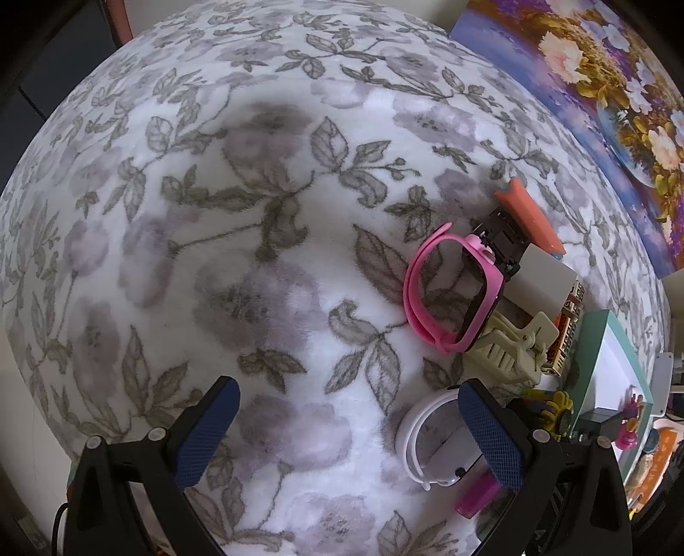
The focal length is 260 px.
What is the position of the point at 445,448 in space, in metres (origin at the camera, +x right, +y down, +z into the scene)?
(0.062, 0.093, 0.138)

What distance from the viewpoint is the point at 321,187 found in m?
0.151

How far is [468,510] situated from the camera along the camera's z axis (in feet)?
0.422

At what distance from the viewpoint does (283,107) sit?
6.09 inches

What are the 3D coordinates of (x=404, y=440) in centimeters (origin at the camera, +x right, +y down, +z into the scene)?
(3.2, 7.6, 12.7)

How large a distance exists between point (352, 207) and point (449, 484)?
17.0 cm

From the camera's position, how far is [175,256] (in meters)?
0.133

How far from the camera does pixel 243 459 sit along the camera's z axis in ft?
0.407

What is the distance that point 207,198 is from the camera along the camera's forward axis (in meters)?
0.140

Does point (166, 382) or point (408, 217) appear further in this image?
point (408, 217)

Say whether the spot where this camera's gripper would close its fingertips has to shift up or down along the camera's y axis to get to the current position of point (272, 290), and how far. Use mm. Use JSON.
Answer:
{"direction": "up", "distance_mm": 40}

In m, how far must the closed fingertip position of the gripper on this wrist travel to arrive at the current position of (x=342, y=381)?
0.012

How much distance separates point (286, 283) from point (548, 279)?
162 mm

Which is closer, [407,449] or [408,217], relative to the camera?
[407,449]

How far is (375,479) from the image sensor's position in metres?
0.133

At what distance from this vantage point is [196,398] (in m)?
0.125

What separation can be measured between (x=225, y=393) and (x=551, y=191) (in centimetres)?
30.1

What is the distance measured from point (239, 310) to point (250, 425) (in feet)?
0.212

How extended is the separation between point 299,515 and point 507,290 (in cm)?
19.8

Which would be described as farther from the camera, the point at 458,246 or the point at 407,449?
the point at 458,246

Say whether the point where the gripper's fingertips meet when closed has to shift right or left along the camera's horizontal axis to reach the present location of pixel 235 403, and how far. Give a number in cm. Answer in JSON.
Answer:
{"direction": "left", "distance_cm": 4.7}

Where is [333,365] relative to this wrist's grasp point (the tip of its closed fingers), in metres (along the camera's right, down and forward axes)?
(-0.007, 0.000, 0.009)

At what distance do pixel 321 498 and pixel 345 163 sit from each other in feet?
0.696

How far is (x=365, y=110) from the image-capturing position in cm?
16.4

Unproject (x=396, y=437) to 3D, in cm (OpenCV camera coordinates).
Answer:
(2.9, 8.0, 13.7)
